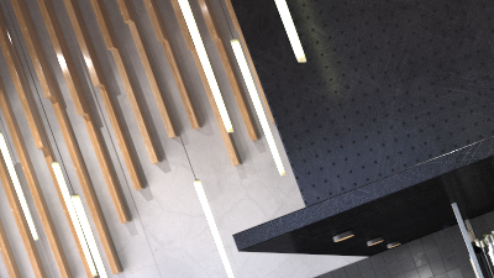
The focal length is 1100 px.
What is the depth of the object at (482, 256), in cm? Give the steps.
Edge pixels: (480, 238), (493, 277)
Physical span ≈ 27.7 cm
Span in the image = √((493 - 480)² + (277 - 238)²) = 41 px
Distance = focal length × physical span / span in the image = 1100 × 27.7 / 41 = 743.2 cm
